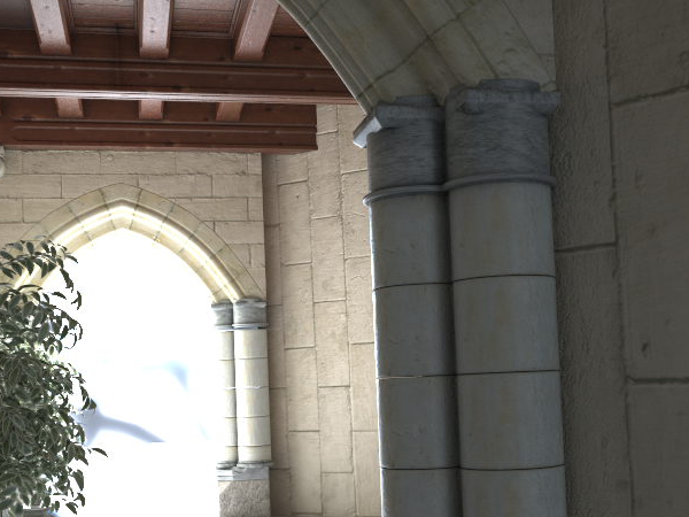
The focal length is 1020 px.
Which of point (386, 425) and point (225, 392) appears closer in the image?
point (386, 425)

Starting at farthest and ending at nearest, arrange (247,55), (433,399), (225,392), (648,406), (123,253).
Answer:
(123,253), (225,392), (247,55), (433,399), (648,406)

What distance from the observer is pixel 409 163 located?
8.49 feet

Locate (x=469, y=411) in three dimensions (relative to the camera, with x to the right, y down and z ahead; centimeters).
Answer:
(30, 37, 245)

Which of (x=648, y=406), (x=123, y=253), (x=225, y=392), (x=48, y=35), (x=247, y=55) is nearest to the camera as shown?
(x=648, y=406)

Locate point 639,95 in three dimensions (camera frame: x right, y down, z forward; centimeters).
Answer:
(70, -39, 244)

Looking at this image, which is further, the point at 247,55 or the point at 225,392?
the point at 225,392

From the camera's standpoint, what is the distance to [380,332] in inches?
103

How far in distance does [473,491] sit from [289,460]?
233 inches

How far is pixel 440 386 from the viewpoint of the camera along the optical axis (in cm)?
252

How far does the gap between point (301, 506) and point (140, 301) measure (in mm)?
2838

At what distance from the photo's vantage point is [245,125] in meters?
8.20

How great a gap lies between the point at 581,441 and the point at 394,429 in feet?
1.55

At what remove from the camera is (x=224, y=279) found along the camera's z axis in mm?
8146

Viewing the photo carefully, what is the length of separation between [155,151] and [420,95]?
5.79 m

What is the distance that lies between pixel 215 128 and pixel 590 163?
19.4ft

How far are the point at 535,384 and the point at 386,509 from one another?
20.3 inches

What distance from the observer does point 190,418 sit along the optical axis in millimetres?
9776

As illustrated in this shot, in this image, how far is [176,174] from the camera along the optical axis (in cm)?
818

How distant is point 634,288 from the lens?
7.90 feet

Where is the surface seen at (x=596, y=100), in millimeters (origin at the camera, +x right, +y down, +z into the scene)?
(624, -389, 2530)

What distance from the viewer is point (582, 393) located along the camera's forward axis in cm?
251
